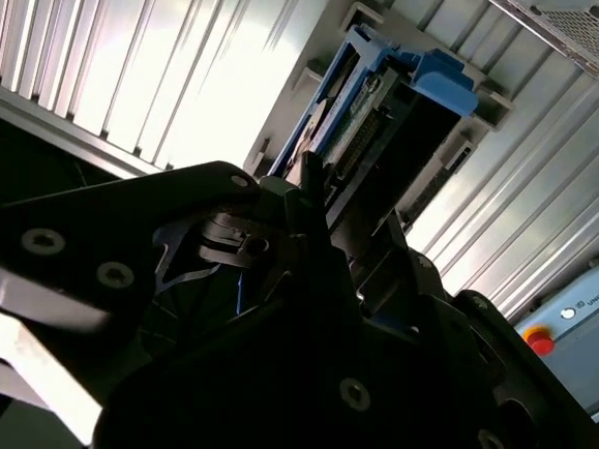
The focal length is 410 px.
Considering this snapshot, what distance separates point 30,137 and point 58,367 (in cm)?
156.1

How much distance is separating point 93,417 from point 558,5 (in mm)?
346

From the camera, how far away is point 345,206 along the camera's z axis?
0.13 meters

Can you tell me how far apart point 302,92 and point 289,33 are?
57 mm

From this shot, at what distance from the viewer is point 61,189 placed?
142.0 cm

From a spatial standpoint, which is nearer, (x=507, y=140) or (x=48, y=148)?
(x=507, y=140)

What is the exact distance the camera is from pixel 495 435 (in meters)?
0.07

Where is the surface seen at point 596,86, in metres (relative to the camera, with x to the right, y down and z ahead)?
(0.303, -0.141, 0.406)

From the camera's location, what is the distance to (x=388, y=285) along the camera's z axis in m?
0.13

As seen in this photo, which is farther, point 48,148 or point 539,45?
point 48,148

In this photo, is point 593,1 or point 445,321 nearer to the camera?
point 445,321

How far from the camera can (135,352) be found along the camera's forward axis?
7.1 cm

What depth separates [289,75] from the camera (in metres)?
0.42

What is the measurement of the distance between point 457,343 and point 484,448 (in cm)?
2.3

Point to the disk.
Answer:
(388,108)

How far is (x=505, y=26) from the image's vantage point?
0.39 meters

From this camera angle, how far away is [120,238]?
0.255 ft

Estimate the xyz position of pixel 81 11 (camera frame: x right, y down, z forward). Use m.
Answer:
(-0.216, -0.210, 0.404)
